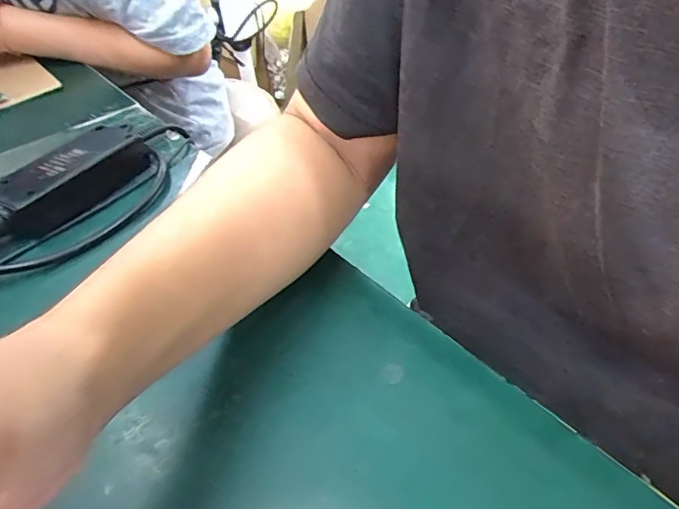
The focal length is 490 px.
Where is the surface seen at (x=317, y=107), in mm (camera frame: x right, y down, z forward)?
(-14, -92, 312)

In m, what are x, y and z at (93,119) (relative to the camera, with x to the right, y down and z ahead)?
(-0.250, -0.138, 0.518)

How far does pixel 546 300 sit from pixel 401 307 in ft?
0.280

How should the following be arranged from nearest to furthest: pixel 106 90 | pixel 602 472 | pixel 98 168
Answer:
1. pixel 602 472
2. pixel 98 168
3. pixel 106 90

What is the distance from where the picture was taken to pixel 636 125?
17.6 cm

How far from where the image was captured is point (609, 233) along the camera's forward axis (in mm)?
203

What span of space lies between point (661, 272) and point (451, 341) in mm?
120

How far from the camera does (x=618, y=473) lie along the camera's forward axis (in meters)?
0.221

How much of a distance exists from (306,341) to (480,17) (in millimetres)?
194

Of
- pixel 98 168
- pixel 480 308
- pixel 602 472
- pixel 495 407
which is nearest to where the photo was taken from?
pixel 602 472

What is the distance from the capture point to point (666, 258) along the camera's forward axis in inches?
7.47

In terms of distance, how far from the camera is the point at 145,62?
0.817 m

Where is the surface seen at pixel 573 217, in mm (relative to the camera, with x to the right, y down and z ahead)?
(108, -17, 223)

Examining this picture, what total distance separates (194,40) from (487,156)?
479 millimetres

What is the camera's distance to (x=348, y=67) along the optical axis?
284 mm

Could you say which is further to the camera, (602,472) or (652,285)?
(602,472)

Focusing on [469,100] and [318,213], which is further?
[318,213]

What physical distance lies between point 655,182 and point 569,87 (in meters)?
0.052

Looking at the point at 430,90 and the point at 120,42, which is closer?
the point at 430,90

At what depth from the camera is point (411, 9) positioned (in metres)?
0.239

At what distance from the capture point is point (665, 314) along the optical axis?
0.196 m

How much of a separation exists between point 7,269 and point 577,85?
1.206 ft

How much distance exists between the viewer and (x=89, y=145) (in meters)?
0.418
